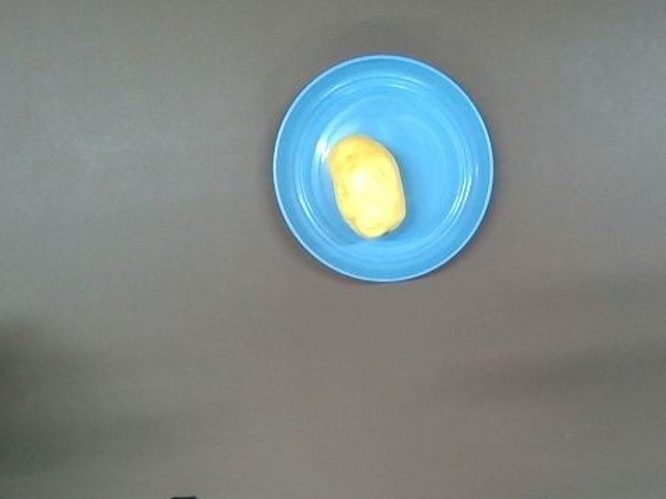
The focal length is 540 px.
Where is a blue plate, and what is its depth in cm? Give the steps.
Location: (393, 100)
Opposite edges: (383, 56), (383, 281)
Size in the image = 281 − 56 = 225 px
Actual size ≈ 20.0 cm
Depth = focal length × actual size ÷ size in the image = 540 × 20.0 ÷ 225 = 48.0 cm
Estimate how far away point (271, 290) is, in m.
0.532
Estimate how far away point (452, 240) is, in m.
0.515
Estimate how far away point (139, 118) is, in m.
0.497
